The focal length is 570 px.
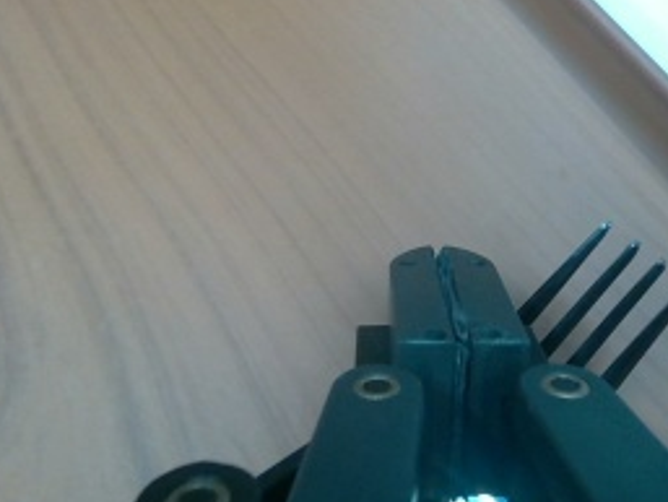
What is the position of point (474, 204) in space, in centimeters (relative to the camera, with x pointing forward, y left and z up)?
(11.9, -3.0, 1.0)

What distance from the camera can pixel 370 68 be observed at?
13.1 centimetres

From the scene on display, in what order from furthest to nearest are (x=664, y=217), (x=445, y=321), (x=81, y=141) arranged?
(x=81, y=141) > (x=664, y=217) > (x=445, y=321)

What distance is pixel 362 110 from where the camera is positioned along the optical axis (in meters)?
0.128

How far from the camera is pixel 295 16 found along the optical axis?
13.7 cm

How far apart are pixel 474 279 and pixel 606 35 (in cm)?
6.9

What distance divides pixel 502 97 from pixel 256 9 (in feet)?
0.208

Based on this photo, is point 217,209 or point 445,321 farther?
point 217,209

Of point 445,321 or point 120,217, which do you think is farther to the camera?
point 120,217

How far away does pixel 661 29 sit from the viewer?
0.127 meters

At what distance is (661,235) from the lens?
111mm

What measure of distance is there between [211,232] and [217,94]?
34 mm

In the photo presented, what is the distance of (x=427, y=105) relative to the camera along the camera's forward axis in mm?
126

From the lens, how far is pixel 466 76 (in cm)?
12.7

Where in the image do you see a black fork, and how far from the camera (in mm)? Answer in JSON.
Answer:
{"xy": [627, 310], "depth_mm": 108}

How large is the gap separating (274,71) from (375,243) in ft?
0.159

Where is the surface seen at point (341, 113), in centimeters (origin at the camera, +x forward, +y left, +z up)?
(12.9, -0.2, 3.1)

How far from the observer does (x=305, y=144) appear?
0.128 meters
